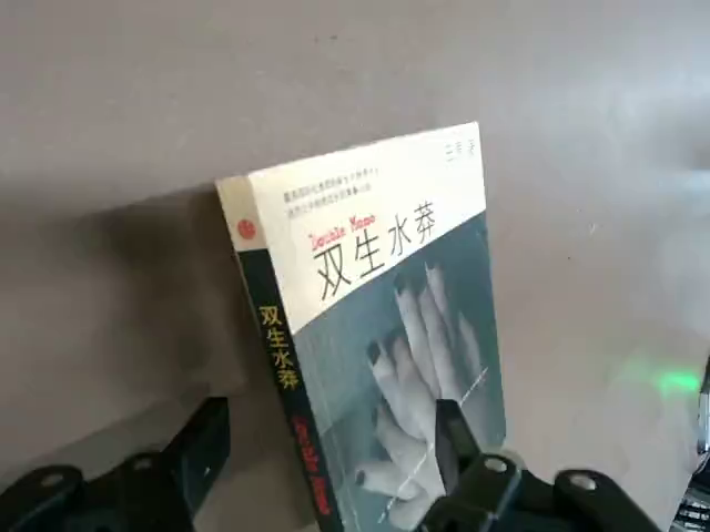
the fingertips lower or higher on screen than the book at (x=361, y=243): lower
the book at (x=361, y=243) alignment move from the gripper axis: right: 0.010 m, then up: 0.060 m
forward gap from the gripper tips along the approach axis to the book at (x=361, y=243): 0.014 m
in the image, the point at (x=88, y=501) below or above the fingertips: below
